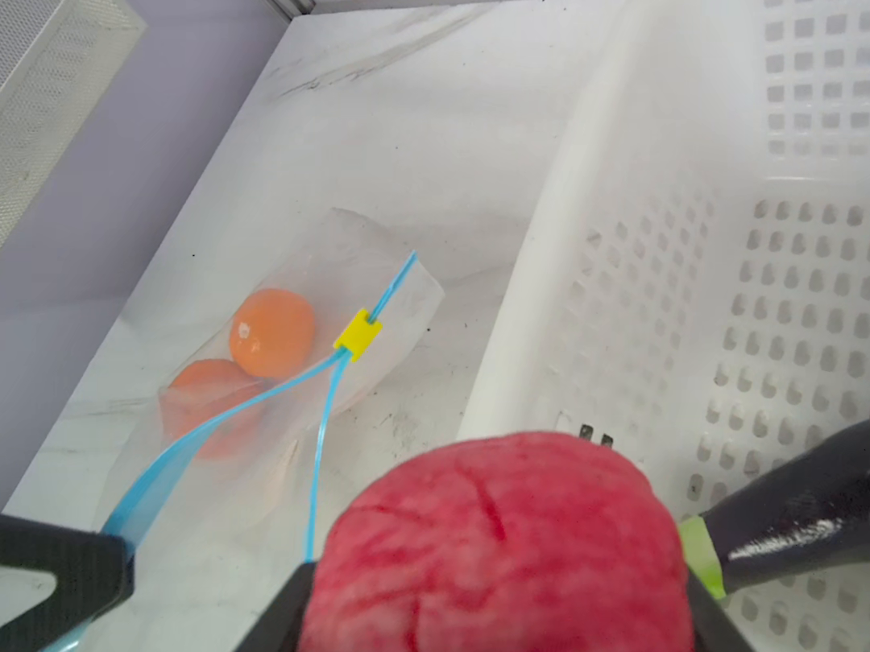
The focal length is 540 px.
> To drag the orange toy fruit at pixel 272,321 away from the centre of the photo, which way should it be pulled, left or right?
Left
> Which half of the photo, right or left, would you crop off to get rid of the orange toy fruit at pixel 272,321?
Left
